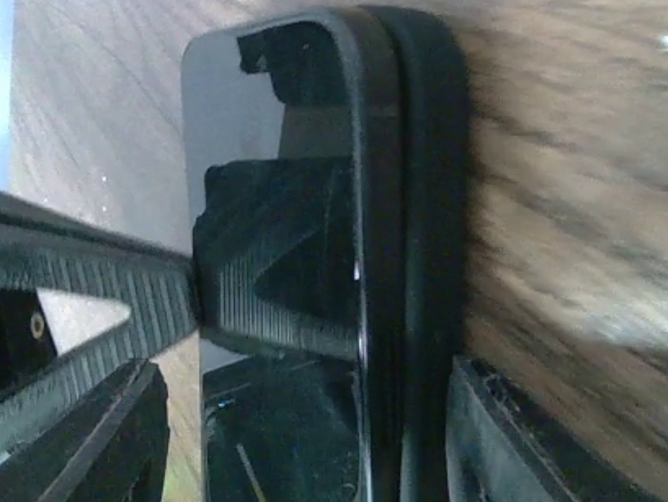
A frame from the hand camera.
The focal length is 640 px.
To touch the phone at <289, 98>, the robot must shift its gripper 0.1 in left, 1.4 in up and 1.2 in forward.
